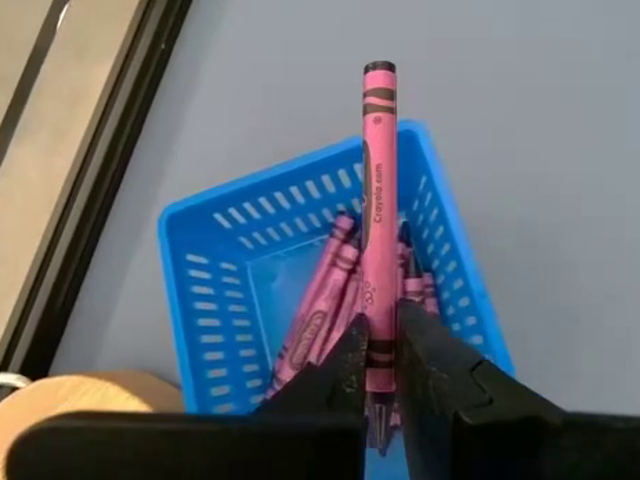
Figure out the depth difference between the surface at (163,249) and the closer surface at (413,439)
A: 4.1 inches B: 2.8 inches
A
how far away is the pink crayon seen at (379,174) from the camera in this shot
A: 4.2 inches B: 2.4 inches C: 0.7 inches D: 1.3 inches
A
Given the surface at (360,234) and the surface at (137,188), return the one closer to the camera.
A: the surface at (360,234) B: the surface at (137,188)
A
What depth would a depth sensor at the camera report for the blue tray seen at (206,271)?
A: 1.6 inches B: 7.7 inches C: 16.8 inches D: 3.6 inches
B
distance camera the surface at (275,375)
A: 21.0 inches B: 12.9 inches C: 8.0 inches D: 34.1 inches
C
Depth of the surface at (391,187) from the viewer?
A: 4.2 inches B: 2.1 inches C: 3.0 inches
A
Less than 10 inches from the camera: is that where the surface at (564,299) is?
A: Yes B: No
A
